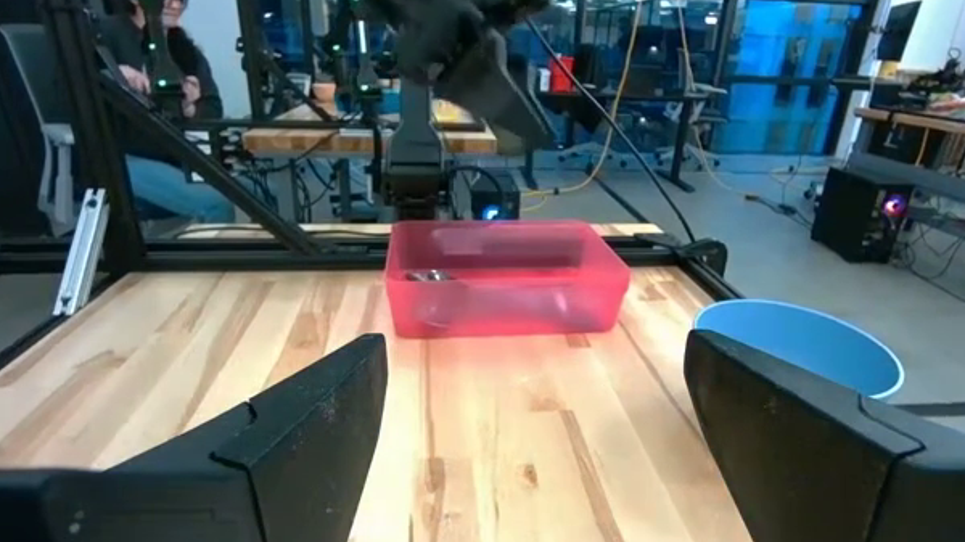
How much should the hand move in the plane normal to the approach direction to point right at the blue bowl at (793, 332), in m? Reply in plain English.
To center the blue bowl at (793, 332) on the tool axis, the gripper moves 0.253 metres to the right and 0.161 metres down.
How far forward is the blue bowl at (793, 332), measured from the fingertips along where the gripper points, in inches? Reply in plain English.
Along where the gripper points, the separation between its tips and the blue bowl at (793, 332) is 12.7 inches.
